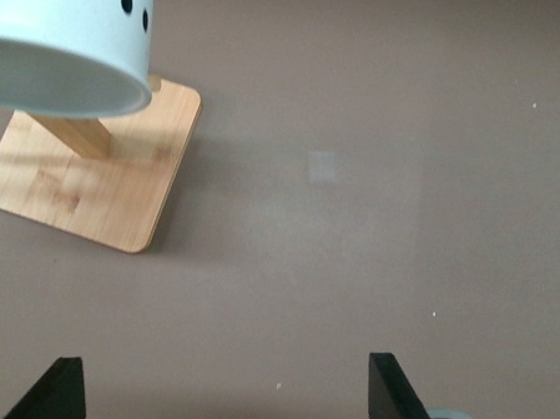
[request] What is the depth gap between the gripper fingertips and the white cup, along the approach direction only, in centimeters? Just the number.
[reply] 0.6
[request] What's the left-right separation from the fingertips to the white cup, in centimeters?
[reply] left: 6.6
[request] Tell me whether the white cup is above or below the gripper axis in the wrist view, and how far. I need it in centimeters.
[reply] up: 11.7
